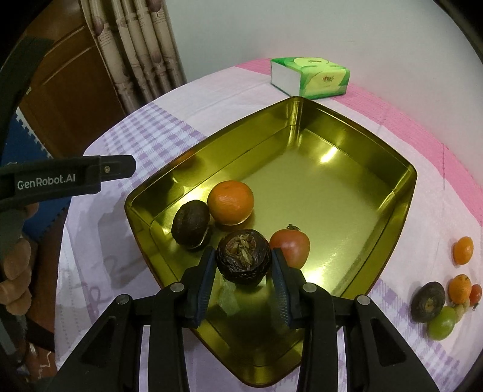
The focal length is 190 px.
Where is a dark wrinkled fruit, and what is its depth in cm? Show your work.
Location: (244, 255)
Edges: (216, 256), (271, 256)
Size in the image = 271 - 216 = 55 px
True size ≈ 3.3 cm
Distance from the camera = focal length × true size / size in the image = 190 × 3.3 / 55 = 11.4 cm
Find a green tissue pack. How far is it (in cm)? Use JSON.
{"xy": [312, 78], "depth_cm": 24.5}
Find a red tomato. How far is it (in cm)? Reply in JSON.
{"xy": [294, 242], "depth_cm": 12.6}
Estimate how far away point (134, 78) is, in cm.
73.6
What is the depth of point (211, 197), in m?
0.153
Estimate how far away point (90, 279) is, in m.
0.150
